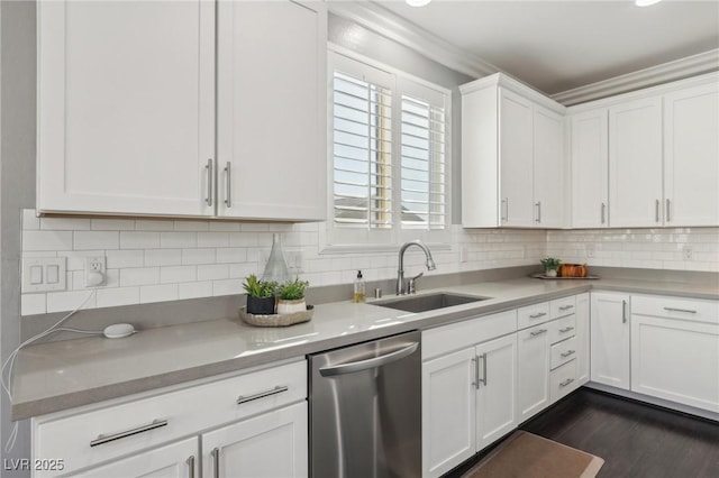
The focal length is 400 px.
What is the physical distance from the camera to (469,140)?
317cm

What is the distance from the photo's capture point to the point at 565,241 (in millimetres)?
4133

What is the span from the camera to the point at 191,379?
1223 mm

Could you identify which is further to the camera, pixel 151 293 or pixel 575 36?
pixel 575 36

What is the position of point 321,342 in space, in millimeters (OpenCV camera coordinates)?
(-143, 396, 1539)

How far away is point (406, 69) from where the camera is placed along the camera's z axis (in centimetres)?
283

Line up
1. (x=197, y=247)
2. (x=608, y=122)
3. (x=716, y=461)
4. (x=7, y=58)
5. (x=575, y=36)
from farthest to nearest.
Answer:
(x=608, y=122)
(x=575, y=36)
(x=716, y=461)
(x=197, y=247)
(x=7, y=58)

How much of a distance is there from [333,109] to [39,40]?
55.6 inches

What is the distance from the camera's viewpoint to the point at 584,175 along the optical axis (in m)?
3.68

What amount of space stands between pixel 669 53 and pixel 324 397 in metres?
3.66

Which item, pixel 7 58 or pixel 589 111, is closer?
pixel 7 58

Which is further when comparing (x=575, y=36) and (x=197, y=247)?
(x=575, y=36)

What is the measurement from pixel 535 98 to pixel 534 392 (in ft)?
7.55

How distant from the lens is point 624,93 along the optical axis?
11.7ft

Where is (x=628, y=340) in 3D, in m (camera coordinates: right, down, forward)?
(2.06, 0.78, 3.10)

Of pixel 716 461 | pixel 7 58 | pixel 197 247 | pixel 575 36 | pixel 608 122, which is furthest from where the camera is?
pixel 608 122

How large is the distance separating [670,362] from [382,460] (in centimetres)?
243

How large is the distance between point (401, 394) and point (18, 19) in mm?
2097

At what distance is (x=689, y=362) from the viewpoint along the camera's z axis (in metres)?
2.83

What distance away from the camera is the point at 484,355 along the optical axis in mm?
2295

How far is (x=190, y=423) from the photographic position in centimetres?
124

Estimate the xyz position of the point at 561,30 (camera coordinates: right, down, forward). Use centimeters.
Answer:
(140, -145, 281)

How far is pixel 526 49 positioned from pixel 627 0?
0.73 metres
